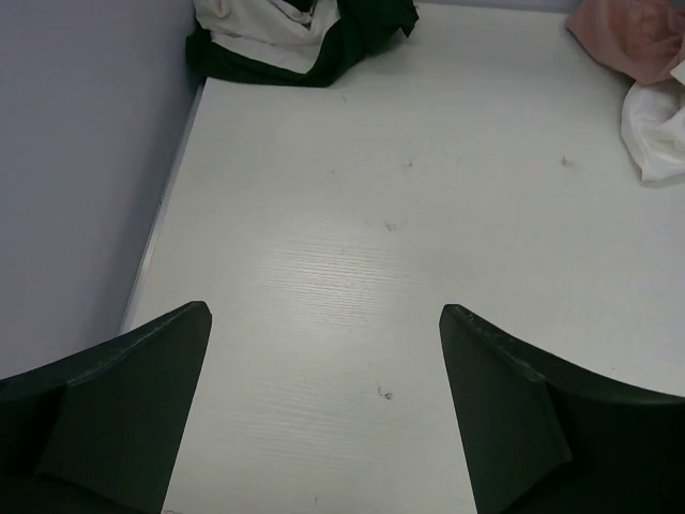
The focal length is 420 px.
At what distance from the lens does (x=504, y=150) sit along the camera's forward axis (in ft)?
1.698

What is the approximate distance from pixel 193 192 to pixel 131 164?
7.5 cm

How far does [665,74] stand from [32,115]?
64.9cm

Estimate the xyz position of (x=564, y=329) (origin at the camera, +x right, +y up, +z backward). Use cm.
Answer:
(23.8, -6.9, -43.7)

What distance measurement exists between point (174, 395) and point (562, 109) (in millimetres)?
586

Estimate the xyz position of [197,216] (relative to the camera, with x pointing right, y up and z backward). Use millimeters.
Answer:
(-169, 56, -500)

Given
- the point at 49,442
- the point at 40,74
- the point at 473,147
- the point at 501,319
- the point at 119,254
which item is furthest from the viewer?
the point at 473,147

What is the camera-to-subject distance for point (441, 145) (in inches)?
20.62

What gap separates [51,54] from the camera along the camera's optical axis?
35.2 centimetres

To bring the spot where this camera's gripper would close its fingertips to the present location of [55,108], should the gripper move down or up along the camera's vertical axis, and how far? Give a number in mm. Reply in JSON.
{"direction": "up", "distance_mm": 152}

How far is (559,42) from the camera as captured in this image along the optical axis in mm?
578

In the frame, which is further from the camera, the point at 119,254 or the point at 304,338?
the point at 119,254

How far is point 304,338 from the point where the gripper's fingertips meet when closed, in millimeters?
303

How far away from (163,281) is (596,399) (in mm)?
475

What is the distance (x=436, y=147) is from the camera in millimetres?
523

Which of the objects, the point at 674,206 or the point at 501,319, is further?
the point at 674,206

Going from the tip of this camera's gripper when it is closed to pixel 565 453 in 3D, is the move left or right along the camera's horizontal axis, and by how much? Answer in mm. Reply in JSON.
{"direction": "right", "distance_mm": 43}

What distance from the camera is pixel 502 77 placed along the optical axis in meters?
0.559

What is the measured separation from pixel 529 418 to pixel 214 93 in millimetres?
588

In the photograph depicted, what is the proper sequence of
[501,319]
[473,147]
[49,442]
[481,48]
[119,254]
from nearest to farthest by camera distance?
[49,442] < [501,319] < [119,254] < [473,147] < [481,48]

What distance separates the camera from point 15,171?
32.8 cm

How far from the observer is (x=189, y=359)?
0.132 metres

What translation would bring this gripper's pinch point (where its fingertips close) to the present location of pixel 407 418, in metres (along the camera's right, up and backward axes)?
(0.074, -0.136, -0.263)

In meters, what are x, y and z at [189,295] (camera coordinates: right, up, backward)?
(-0.165, -0.035, -0.466)

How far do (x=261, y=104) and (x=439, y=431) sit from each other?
1.482ft

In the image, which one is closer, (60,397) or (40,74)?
(60,397)

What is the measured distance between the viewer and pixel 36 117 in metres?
0.343
